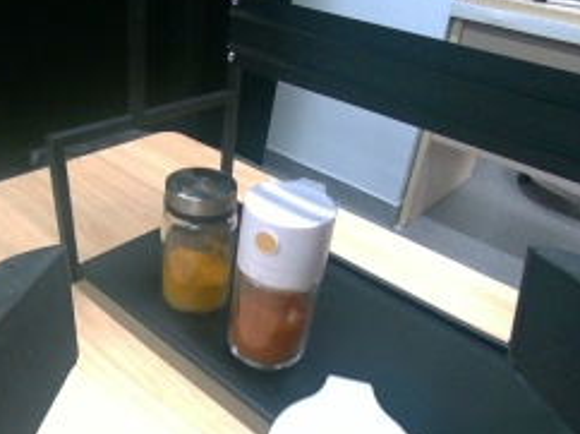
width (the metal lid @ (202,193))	5.1 cm.
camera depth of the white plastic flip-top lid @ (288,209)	31.6 cm.
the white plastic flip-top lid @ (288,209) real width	5.2 cm.
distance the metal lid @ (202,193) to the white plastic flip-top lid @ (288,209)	8.8 cm.
